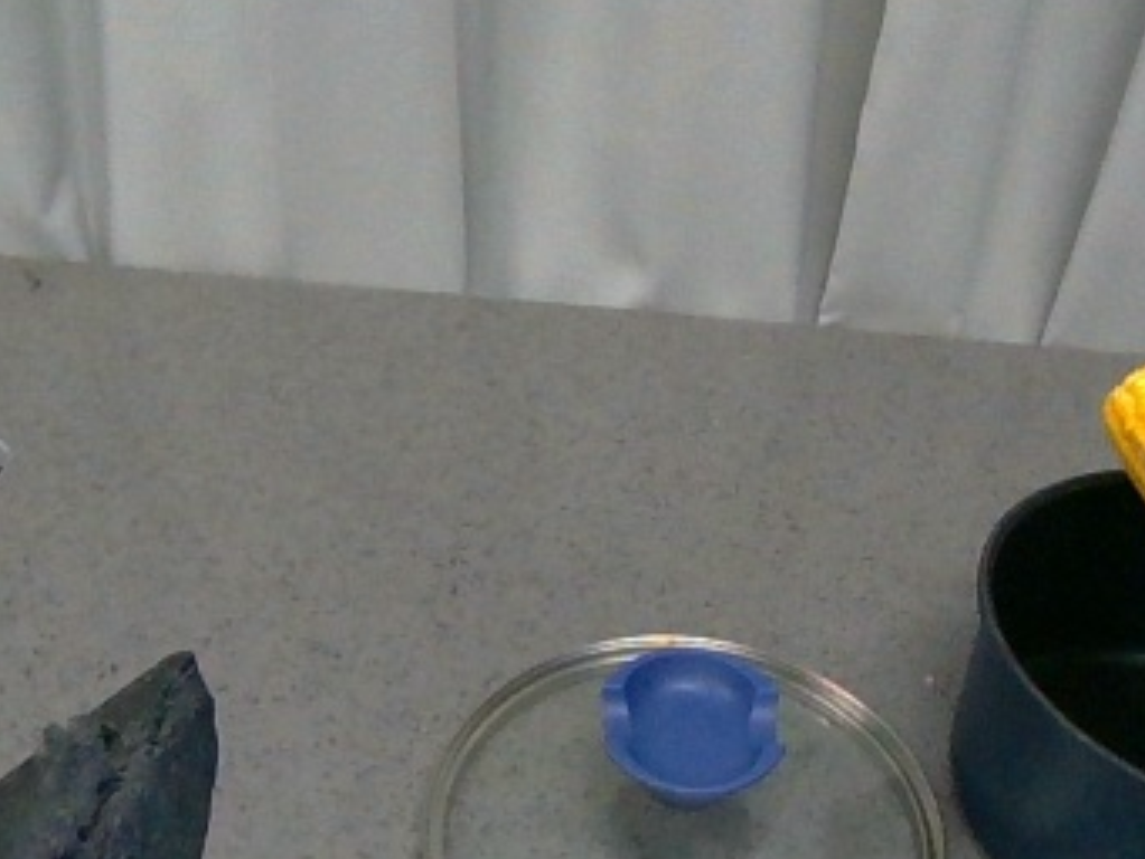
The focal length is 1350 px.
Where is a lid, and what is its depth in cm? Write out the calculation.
Position in the image: (690, 843)
Edge pixels: (428, 850), (941, 850)
Span in the image = 941 - 428 = 513 px
Real span ≈ 16.8 cm
Depth = focal length * real span / span in the image = 1350 * 16.8 / 513 = 44.2 cm
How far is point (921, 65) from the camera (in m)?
0.647
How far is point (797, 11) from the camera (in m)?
0.645
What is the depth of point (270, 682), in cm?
49.1
